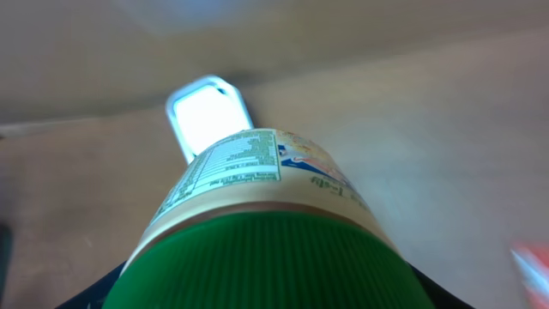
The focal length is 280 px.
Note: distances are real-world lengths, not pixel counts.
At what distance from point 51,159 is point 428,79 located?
651 millimetres

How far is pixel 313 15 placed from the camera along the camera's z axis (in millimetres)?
313

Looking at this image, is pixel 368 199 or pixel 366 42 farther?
pixel 366 42

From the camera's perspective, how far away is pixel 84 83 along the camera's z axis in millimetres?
452

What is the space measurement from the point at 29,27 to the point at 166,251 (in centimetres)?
41.3

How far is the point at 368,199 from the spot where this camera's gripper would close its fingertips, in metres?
0.264

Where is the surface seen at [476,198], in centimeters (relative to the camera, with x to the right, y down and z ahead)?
(21.9, 4.9, 29.6)

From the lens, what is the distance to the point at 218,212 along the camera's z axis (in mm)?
68

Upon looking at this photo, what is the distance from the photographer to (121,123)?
0.490 m

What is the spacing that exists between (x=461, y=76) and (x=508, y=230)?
17.8 centimetres

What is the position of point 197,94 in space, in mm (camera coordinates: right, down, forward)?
(-92, -72, 343)

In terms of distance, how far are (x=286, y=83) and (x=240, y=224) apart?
0.362 metres

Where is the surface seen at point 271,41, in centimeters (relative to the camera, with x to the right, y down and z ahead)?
(-0.1, -14.3, 35.6)

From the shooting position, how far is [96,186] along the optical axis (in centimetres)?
47.2

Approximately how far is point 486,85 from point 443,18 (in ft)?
0.304

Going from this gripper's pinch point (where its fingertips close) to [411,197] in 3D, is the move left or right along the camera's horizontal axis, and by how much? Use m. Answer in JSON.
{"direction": "right", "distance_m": 0.159}

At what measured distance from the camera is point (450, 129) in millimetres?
320

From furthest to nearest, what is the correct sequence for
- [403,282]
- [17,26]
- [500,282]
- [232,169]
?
1. [17,26]
2. [500,282]
3. [232,169]
4. [403,282]

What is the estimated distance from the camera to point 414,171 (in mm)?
322

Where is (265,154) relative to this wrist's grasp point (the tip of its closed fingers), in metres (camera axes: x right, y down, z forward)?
(-0.002, -0.034, -0.003)

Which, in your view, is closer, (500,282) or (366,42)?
(500,282)

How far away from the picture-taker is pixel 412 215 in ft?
1.022

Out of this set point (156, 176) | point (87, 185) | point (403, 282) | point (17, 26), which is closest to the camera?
point (403, 282)

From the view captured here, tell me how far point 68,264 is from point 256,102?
404 mm

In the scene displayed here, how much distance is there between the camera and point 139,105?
48.7 centimetres

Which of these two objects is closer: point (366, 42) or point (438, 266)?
point (438, 266)

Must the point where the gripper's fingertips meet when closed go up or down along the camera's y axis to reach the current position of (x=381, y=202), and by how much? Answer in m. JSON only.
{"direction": "down", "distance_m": 0.023}
